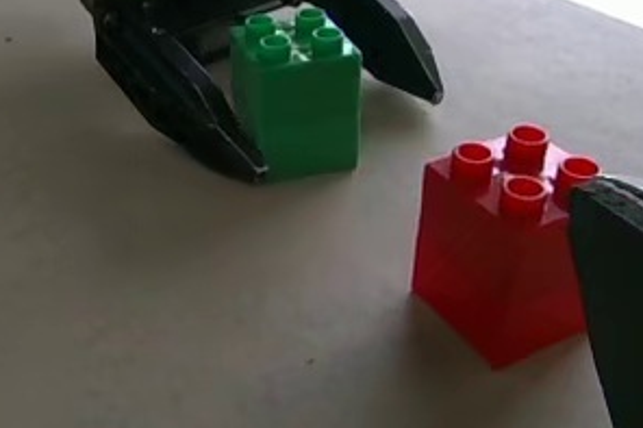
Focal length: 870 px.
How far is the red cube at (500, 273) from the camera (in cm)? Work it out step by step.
True span ≈ 5.2 cm
Edges: (493, 368), (513, 127)
Span in the image = √((513 − 493)² + (368 − 127)²) = 242 px
Depth = focal length × true span ÷ span in the image = 870 × 5.2 ÷ 242 = 18.7 cm
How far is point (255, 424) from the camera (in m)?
0.177
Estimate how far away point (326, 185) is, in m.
0.251
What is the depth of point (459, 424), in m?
0.175
